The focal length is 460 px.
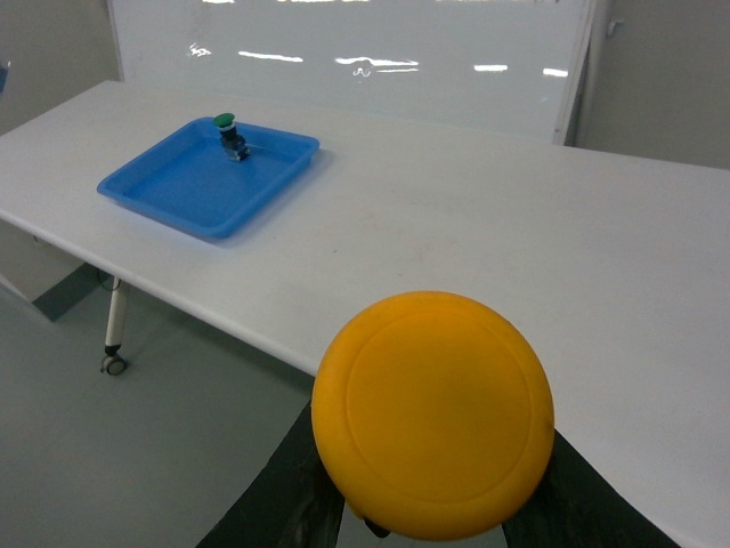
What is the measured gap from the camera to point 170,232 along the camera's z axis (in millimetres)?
687

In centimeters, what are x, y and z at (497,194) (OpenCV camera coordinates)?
(17.7, -12.4, 63.3)

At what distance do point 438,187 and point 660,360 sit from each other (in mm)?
365

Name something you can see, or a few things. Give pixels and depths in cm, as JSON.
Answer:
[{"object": "round yellow plastic push-button", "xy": [432, 412], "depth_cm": 6.9}]

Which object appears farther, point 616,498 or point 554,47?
point 554,47

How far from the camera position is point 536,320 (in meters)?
0.480

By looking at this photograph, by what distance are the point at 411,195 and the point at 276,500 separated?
0.622 meters

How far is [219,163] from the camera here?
2.653 feet

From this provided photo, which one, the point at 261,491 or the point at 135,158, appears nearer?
the point at 261,491

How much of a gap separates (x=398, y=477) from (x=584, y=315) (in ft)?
1.522

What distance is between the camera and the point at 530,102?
70.4 cm

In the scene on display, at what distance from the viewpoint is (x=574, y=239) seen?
552 mm

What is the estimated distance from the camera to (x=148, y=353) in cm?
151.1

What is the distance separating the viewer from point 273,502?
63 millimetres

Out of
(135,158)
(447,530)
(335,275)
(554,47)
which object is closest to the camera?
(447,530)

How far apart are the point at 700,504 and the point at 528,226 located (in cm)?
34.2

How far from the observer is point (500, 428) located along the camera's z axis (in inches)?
2.76

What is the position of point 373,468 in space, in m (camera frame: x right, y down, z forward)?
(0.000, 0.027, 0.066)
